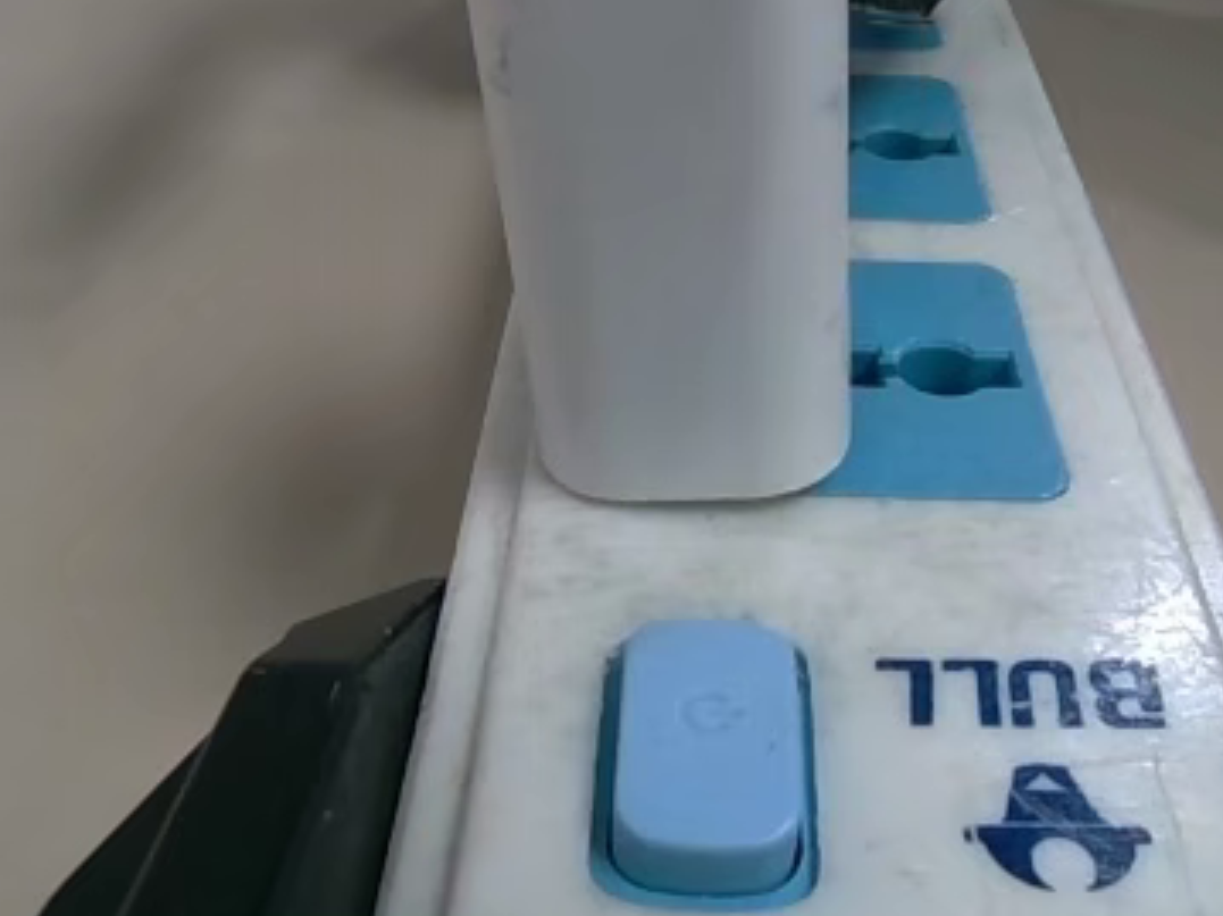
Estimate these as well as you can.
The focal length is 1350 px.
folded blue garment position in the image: Can't see any folded blue garment.
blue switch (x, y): <703, 764>
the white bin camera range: Not in view.
